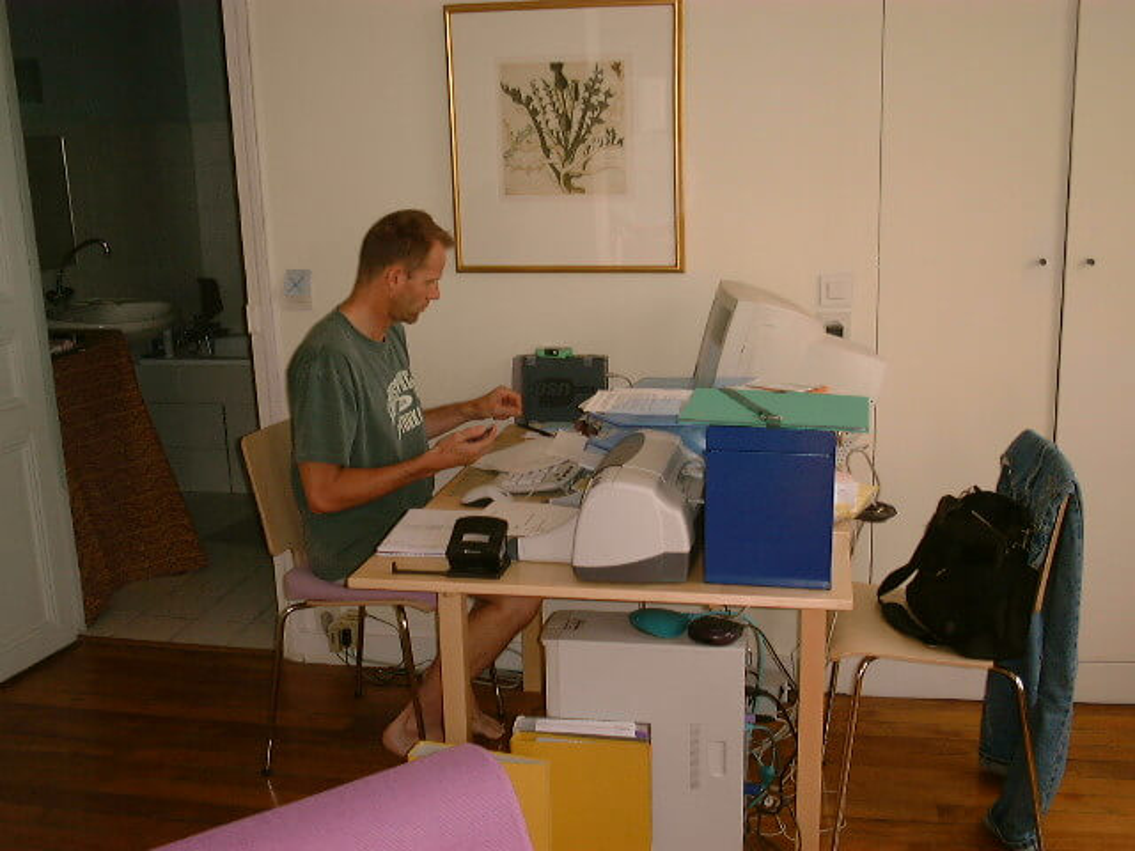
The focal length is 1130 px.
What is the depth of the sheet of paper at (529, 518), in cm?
240.4
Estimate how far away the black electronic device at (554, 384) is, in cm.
321.3
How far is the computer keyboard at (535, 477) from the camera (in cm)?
264.3
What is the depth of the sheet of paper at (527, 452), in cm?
285.0
